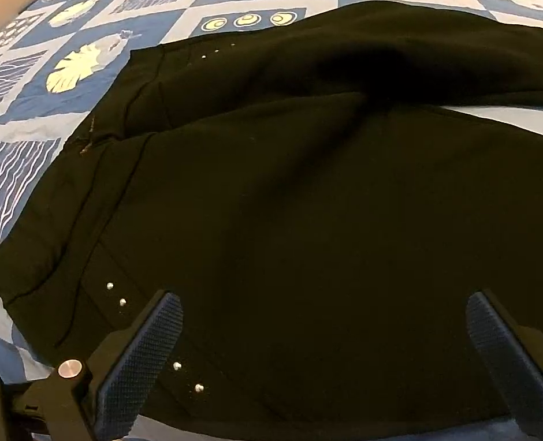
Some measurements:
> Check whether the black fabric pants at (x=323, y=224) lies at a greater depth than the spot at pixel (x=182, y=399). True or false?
True.
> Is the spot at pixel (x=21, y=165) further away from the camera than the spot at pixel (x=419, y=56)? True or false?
True.
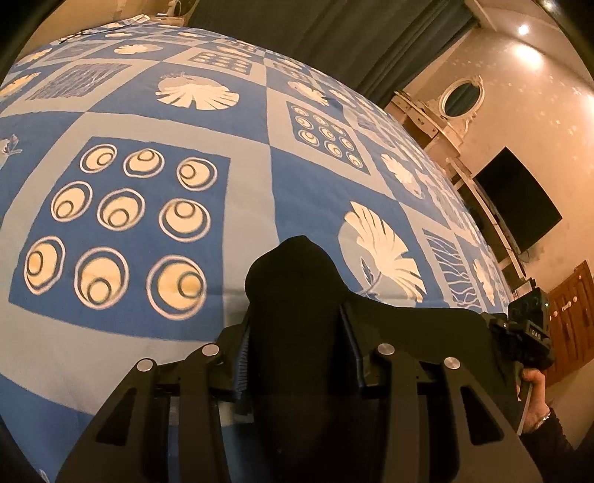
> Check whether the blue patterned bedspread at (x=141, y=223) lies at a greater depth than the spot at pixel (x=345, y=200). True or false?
False.
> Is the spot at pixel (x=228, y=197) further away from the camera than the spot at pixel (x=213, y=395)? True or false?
True.
